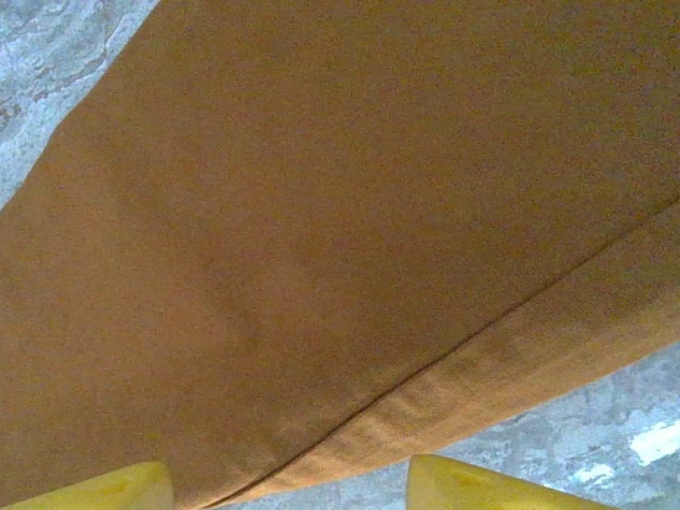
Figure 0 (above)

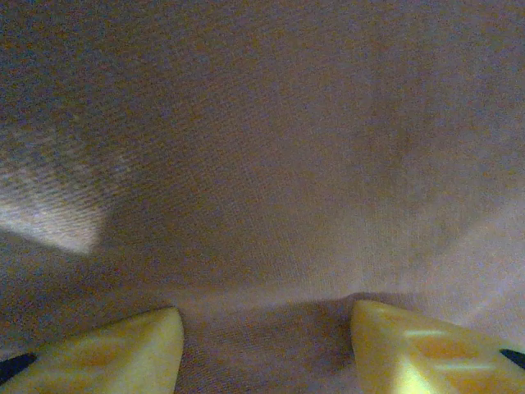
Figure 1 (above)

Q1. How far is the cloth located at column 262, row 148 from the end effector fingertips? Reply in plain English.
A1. I estimate 2.1 inches.

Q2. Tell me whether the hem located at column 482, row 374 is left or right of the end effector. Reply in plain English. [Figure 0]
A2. Right.

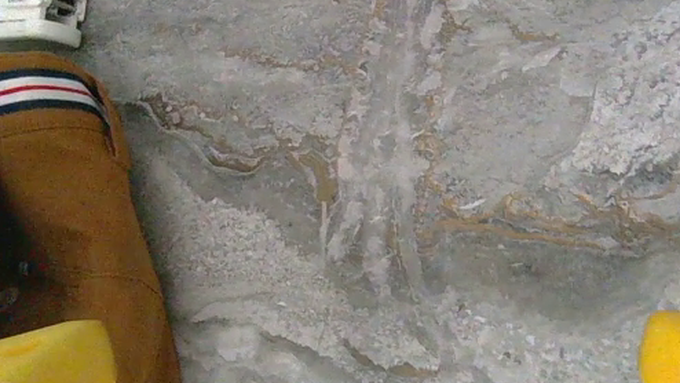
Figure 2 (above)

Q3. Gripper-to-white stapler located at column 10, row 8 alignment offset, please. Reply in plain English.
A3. 7.7 inches to the left and 0.5 inches up to line up with the white stapler located at column 10, row 8.

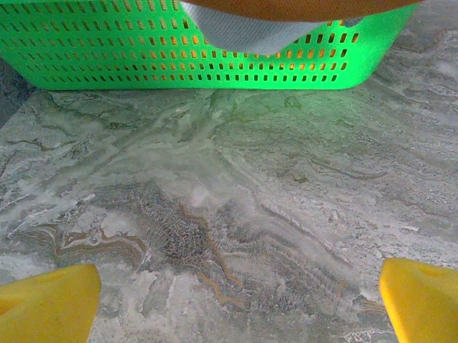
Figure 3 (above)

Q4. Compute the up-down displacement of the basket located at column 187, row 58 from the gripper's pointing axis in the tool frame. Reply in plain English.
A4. 2.3 inches up in the tool frame.

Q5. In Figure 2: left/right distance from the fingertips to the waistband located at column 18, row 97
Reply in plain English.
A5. 6.1 inches to the left, more or less.

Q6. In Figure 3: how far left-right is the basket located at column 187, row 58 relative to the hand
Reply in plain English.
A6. Best guess: 1.4 inches to the left.

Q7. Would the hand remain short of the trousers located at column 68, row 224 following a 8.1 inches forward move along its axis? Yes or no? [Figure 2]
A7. No.

